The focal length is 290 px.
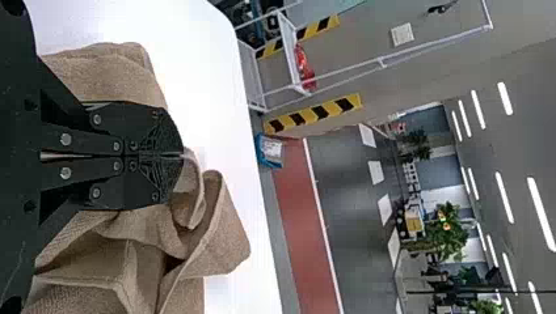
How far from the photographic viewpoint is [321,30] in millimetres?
2121

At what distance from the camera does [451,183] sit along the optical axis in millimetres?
12991

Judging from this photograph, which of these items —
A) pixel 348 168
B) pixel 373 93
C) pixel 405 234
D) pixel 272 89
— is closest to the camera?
pixel 373 93

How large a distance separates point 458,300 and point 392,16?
420.10 inches

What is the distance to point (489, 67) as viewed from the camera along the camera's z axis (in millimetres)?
1778

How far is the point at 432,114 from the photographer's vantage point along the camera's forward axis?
13.10m

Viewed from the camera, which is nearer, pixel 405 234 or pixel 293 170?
pixel 293 170

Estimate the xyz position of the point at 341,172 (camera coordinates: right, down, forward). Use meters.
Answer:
(0.943, 0.242, 4.229)

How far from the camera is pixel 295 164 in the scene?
276.4 centimetres

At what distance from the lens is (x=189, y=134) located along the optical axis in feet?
1.35

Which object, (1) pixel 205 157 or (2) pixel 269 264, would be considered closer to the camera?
(1) pixel 205 157

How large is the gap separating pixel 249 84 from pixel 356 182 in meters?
3.29

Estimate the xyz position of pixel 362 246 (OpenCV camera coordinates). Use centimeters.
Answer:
(127.4, 137.5, 427.6)

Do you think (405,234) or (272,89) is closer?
(272,89)

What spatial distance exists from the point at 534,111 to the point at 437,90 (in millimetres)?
3313

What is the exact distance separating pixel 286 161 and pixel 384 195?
18.342ft

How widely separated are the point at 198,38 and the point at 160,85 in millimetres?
146

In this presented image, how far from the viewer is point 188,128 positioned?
0.41 metres

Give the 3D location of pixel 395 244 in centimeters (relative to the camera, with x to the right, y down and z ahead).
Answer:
(296.0, 223.3, 713.8)

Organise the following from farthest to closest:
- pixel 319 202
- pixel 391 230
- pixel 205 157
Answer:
pixel 391 230 → pixel 319 202 → pixel 205 157

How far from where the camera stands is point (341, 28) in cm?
205.4

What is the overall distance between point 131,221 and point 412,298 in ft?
26.19

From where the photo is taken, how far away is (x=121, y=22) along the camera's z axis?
1.148 feet
